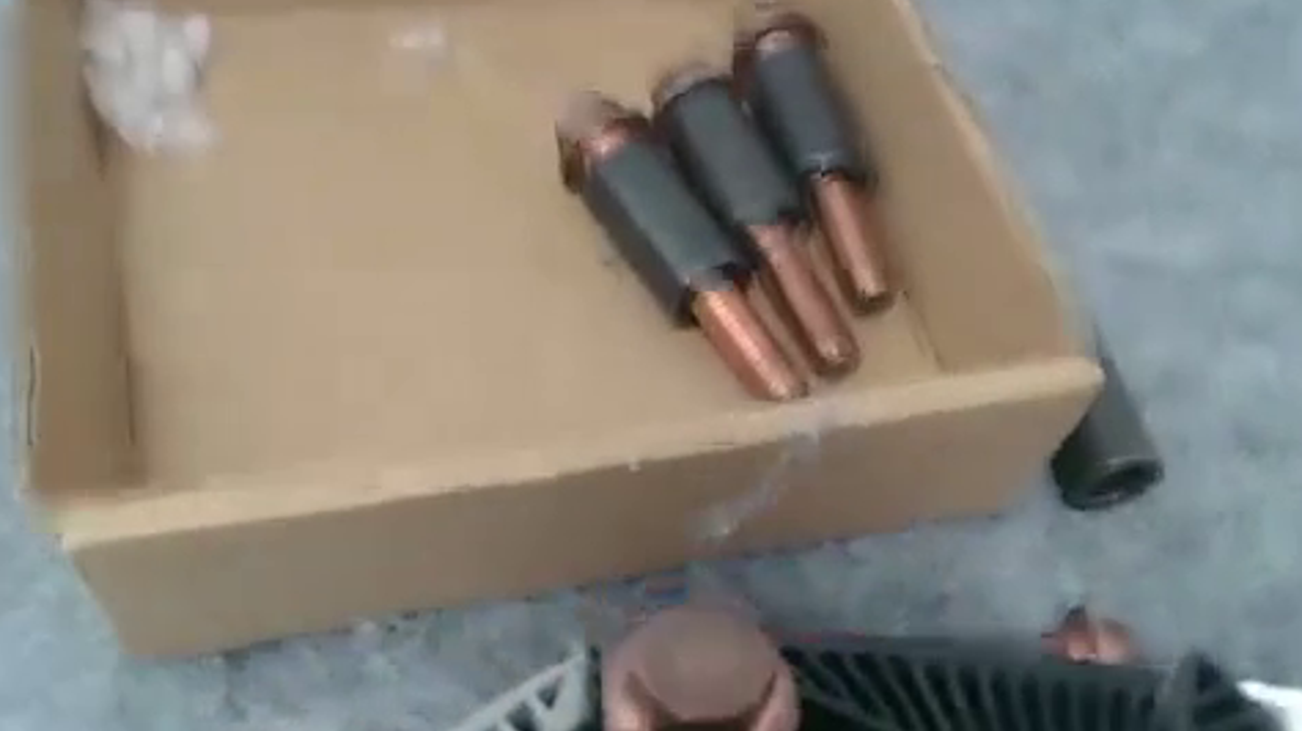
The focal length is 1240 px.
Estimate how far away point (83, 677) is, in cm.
18.5
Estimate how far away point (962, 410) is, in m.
0.183
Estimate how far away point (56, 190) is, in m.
0.188
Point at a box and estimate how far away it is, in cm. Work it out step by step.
Position in the image: (539, 520)
Edges: (16, 268), (1037, 233)
Span in pixels = sqrt((1037 - 16)^2 + (268 - 233)^2) = 1022 px
True span ≈ 15.1 cm
Depth = focal length * true span / span in pixels = 1240 * 15.1 / 1022 = 18.3 cm
